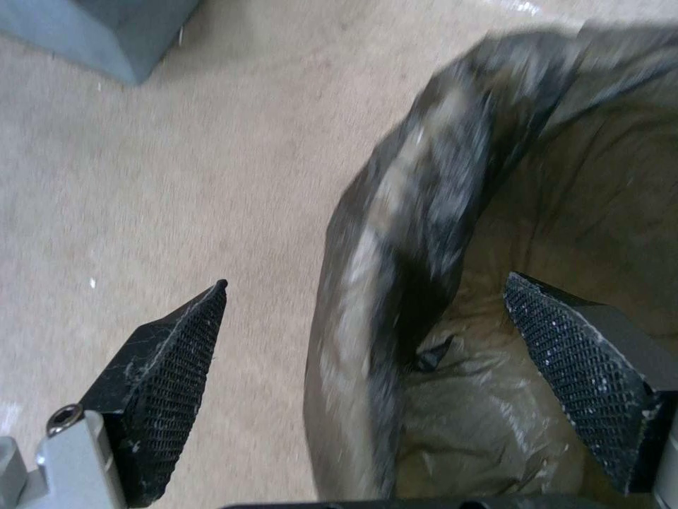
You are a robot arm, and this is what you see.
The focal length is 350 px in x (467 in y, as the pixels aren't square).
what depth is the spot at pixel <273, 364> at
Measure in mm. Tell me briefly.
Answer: Looks like 360 mm.
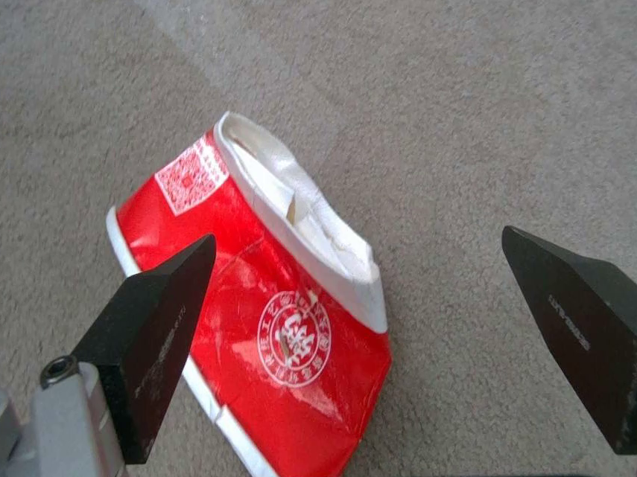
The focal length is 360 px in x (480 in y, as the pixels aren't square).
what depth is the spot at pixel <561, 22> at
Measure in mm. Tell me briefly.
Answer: Looks like 286 mm.
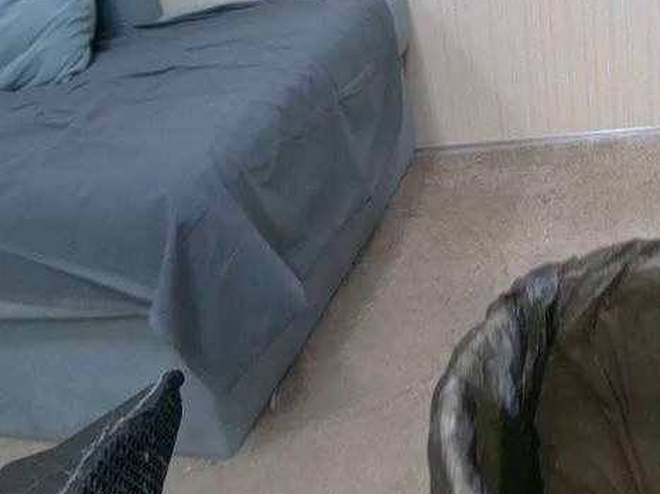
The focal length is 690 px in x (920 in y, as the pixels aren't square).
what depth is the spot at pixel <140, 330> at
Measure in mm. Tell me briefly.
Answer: Looks like 843 mm.
